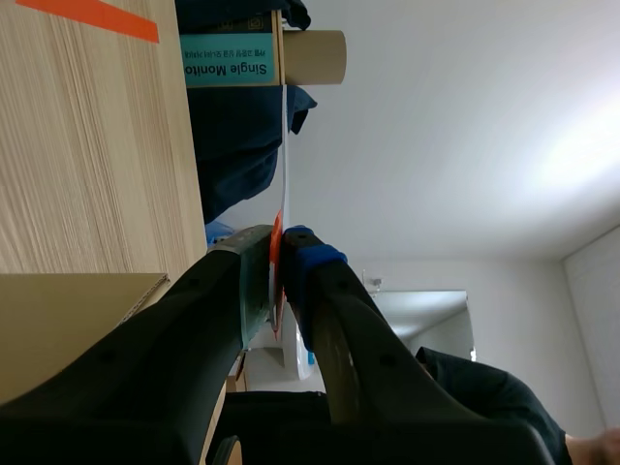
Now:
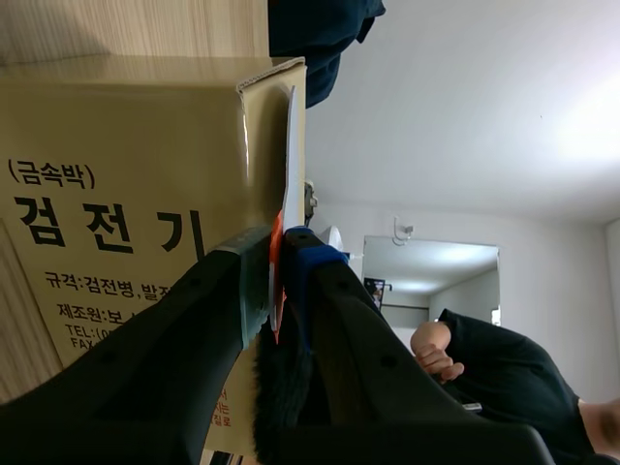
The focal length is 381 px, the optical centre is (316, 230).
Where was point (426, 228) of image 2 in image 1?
[395, 277]
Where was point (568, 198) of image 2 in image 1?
[524, 237]
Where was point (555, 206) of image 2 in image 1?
[514, 246]
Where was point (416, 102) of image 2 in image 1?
[367, 163]
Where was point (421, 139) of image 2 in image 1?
[378, 195]
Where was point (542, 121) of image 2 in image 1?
[489, 172]
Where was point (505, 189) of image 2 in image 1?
[464, 234]
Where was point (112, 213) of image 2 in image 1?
out of view
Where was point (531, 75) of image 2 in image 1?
[471, 133]
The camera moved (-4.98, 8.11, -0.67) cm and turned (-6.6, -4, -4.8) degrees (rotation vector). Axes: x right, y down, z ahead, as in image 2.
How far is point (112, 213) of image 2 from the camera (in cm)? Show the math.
Match in image 1: out of view, so can't triangulate
Depth by eye ≈ 13.2 cm
